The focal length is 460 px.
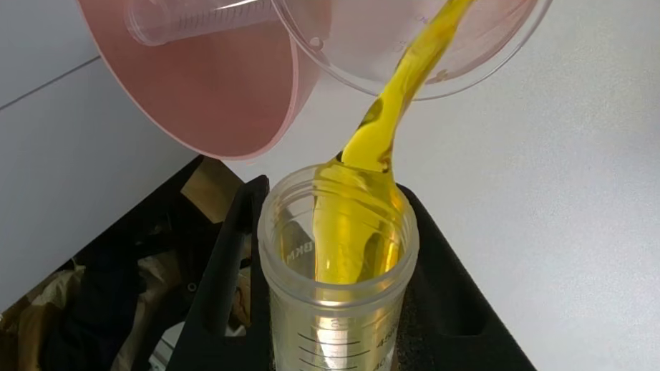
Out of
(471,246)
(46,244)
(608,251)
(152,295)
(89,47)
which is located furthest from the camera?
(152,295)

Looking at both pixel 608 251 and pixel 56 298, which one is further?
pixel 56 298

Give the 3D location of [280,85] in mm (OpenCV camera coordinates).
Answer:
(-30, -59, 278)

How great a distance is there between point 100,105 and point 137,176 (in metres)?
0.228

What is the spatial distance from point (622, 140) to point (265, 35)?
194 millimetres

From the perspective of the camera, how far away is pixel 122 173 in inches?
24.77

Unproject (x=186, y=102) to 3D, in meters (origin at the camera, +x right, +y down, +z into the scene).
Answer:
(-0.089, -0.051, 0.282)

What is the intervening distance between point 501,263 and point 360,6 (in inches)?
7.03

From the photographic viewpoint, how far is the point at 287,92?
0.273m

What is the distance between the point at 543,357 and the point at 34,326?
97.6cm

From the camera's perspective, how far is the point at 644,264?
24.9cm

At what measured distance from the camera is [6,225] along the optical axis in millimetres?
460

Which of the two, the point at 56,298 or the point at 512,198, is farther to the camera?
the point at 56,298

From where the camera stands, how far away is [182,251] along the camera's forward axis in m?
1.098

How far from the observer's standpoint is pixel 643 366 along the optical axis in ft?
0.939

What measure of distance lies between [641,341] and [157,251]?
3.209 ft

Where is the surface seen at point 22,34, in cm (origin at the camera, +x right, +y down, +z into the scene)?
(-22.4, -11.0, 32.0)

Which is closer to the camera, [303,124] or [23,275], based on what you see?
[303,124]

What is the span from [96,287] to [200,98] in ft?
2.765

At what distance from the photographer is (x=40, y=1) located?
31.6 centimetres

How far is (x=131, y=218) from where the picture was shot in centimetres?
103.4

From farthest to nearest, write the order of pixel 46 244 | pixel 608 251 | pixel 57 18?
pixel 46 244 > pixel 57 18 > pixel 608 251

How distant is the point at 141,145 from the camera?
0.620 meters
